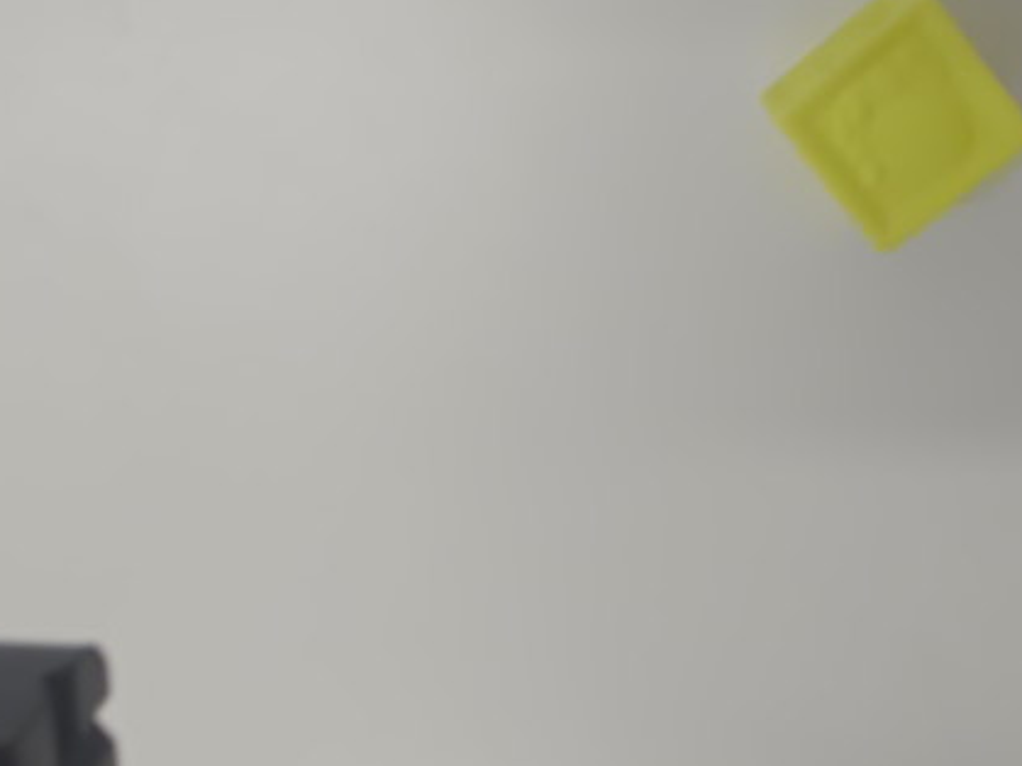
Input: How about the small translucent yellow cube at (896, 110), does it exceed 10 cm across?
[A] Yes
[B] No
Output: [B] No
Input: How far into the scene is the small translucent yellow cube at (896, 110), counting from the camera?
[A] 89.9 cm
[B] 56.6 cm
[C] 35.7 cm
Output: [C] 35.7 cm
